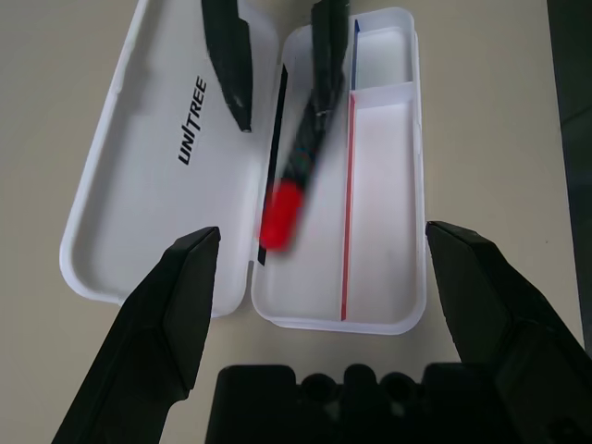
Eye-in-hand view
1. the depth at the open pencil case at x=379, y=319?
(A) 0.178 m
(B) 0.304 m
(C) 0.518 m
(A)
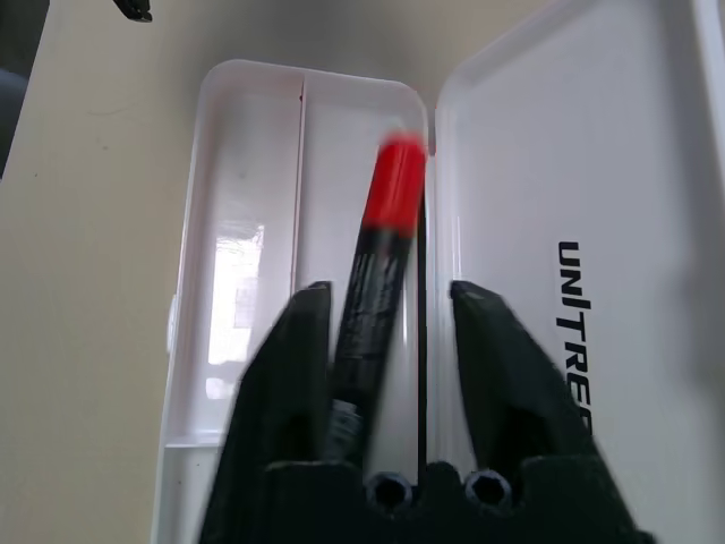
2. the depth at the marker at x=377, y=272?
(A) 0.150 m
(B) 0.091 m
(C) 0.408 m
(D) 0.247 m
(A)
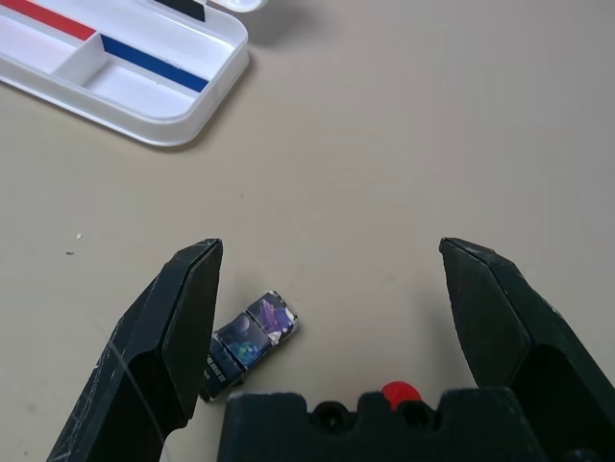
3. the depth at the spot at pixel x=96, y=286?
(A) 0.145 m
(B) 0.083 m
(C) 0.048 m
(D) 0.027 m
(A)
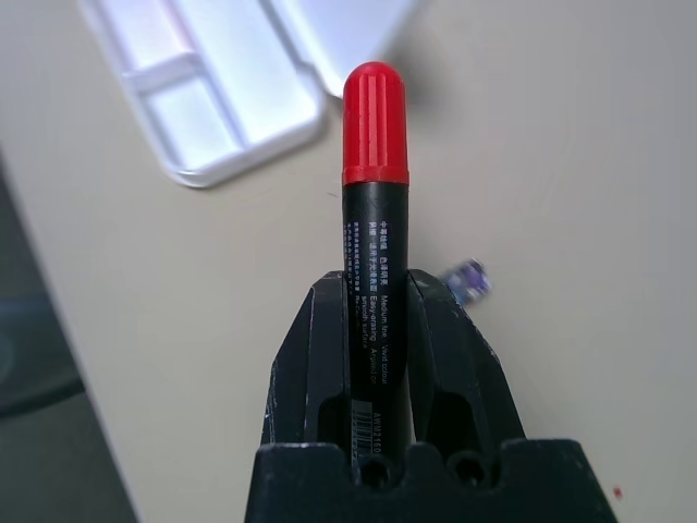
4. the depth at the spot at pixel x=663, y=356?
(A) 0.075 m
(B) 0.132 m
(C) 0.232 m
(C)
